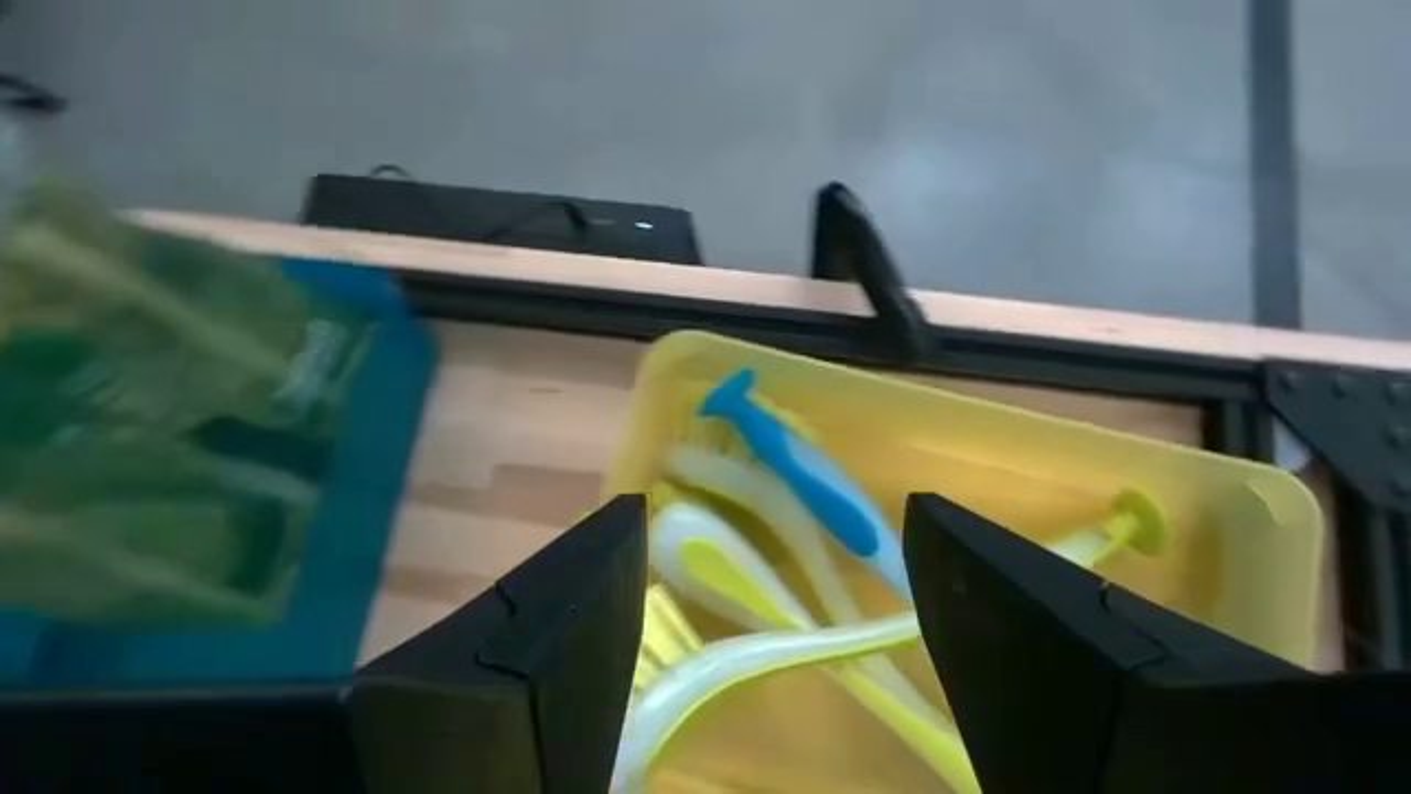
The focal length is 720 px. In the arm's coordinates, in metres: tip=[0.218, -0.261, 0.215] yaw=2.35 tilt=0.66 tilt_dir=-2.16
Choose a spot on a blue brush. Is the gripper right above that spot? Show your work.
Blue brush: pixel (796, 479)
Spot straight below the gripper: (817, 571)
Error right in the image ~ -0.007 m
Error up in the image ~ 0.036 m
Image right, in the arm's axes = (cos(yaw), sin(yaw)) = (cos(2.35), sin(2.35)) = (-0.703, 0.711)
Image up, in the arm's axes = (-sin(yaw), cos(yaw)) = (-0.711, -0.703)
Move = error right * image right + error up * image up = -0.007 * (-0.703, 0.711) + 0.036 * (-0.711, -0.703) = (-0.021, -0.030) m
Goal = tip + move = (0.218, -0.261) + (-0.021, -0.030) = (0.197, -0.291) m
Length of the move = sqrt((-0.021)**2 + (-0.030)**2) = 0.037 m
Lined up (within 0.02 m)? 0.037 >= 0.02, so no
